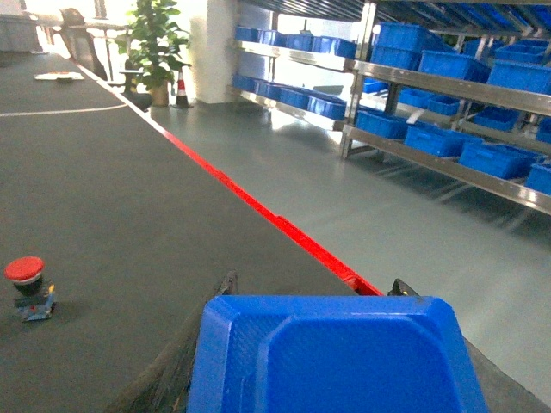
dark conveyor belt (x, y)	(129, 197)
pixel of the red-capped push button	(28, 288)
